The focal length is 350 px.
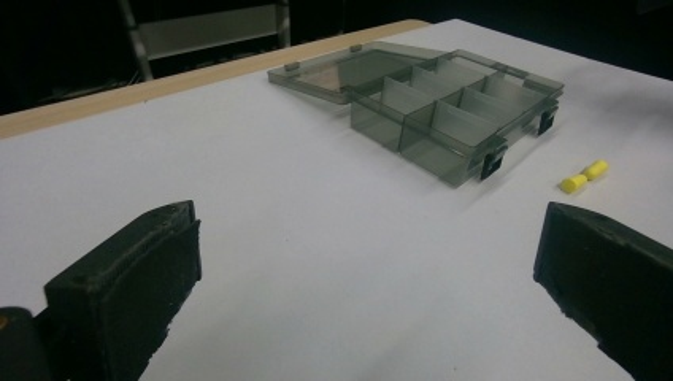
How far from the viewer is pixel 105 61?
4.801 ft

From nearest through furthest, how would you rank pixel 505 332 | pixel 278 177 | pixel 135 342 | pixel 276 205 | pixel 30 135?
pixel 135 342, pixel 505 332, pixel 276 205, pixel 278 177, pixel 30 135

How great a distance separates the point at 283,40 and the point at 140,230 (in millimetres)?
2004

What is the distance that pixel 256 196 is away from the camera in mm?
271

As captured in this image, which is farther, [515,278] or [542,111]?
[542,111]

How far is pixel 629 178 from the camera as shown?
1.032ft

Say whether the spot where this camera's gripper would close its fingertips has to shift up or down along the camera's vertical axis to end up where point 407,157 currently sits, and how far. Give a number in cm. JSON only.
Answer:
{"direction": "up", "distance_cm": 3.7}

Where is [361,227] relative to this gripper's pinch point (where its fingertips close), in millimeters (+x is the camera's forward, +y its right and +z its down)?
(139, 8, 20)

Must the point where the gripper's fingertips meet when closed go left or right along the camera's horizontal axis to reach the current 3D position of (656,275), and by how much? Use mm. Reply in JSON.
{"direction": "right", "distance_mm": 48}

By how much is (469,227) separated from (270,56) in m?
0.412

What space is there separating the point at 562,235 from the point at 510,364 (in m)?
0.140

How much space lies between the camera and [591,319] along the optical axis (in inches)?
2.94

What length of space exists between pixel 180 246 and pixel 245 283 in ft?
0.477

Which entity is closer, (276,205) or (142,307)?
(142,307)

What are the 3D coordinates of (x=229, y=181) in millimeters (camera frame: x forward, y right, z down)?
(282, -88, -7)

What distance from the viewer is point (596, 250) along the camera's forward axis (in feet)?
0.239

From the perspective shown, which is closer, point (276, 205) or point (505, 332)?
point (505, 332)

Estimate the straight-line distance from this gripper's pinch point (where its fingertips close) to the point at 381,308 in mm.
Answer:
113

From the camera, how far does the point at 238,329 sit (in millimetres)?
191

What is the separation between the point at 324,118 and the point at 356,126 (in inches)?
1.58

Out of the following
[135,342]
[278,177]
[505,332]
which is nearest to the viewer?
[135,342]

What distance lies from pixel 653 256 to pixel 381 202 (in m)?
0.212

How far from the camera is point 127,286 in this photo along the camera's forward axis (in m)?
0.060

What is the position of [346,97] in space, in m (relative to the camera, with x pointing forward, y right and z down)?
(0.329, 0.010, -0.089)

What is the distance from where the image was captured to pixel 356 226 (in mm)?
253

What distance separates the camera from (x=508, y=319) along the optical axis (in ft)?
0.671

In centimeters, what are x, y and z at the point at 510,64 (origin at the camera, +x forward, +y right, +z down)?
(50.7, 25.7, -18.7)
